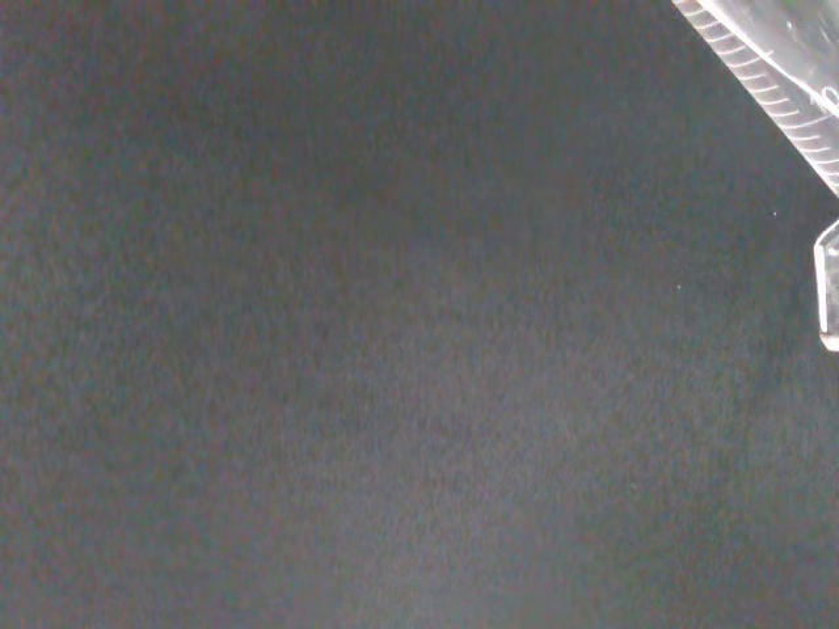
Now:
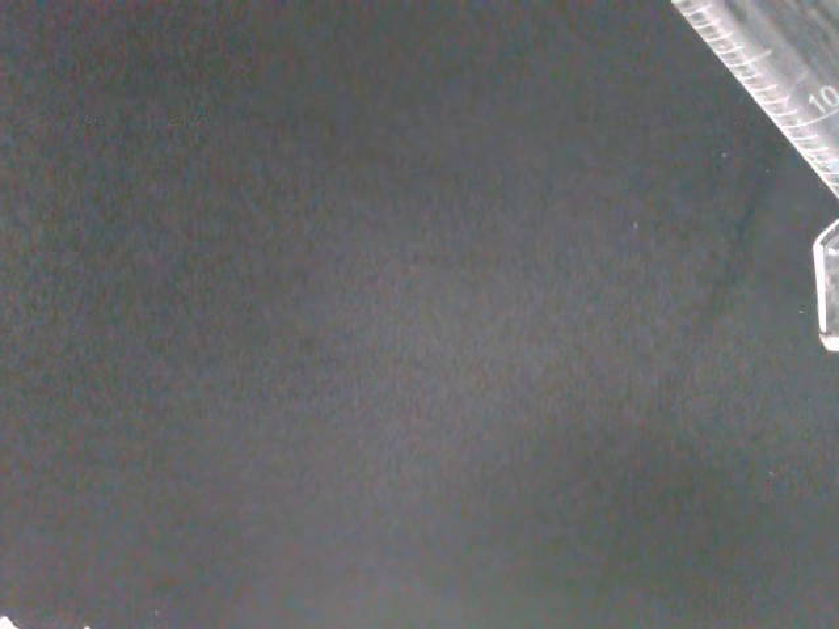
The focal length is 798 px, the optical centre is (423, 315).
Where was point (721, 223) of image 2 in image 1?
[774, 286]
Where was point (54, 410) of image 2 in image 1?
[68, 463]
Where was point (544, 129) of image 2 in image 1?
[577, 182]
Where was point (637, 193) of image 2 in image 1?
[679, 251]
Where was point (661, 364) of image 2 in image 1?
[711, 441]
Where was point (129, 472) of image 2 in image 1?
[139, 533]
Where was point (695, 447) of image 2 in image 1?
[753, 538]
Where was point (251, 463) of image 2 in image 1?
[264, 530]
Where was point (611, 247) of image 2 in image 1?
[651, 308]
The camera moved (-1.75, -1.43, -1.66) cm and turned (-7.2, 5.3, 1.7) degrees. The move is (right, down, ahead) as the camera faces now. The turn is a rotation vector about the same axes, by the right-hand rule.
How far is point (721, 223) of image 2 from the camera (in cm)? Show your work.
In image 1: (774, 286)
Lens distortion: small
Without the rotation = (774, 286) rotated by (7.2, -5.3, -1.7) degrees = (691, 178)
Parallax in y = 178 - 223 = -45 px
Pixels from centre = 178 - 315 = -137 px
Depth = (focal length * move down - pixels from centre * move ahead) / parallax = (798 * (-1.43) - (-137) * (-1.66)) / (-45) = (-1141.14 - 227.42) / (-45) = -1368.56 / (-45) = 30.4 cm
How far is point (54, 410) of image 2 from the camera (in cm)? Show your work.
In image 1: (68, 463)
Lens distortion: small
Without the rotation = (68, 463) rotated by (7.2, -5.3, -1.7) degrees = (-14, 377)
Parallax in x = -14 - 54 = -68 px
Pixels from centre = -14 - 423 = -437 px
Depth = (focal length * move right - pixels from centre * move ahead) / parallax = (798 * (-1.75) - (-437) * (-1.66)) / (-68) = (-1396.5 - 725.42) / (-68) = -2121.92 / (-68) = 31.2 cm
